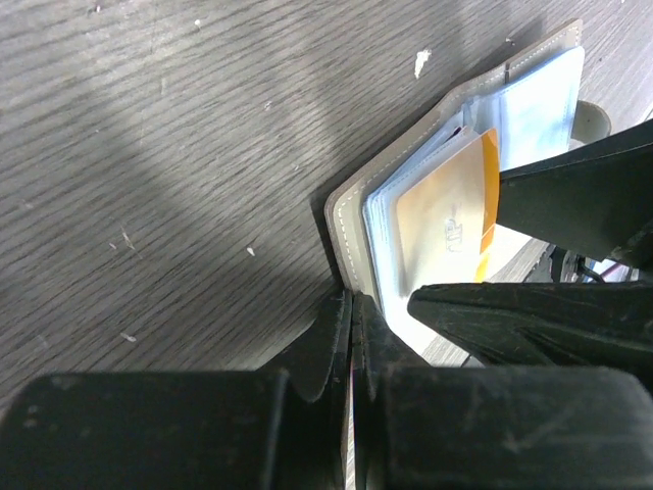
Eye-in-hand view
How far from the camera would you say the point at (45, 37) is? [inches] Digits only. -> 3
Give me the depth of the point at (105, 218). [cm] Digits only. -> 9
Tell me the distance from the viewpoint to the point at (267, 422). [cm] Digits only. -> 3
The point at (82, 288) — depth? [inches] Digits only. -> 4
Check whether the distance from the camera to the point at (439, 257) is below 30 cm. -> yes
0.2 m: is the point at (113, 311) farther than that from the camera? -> no
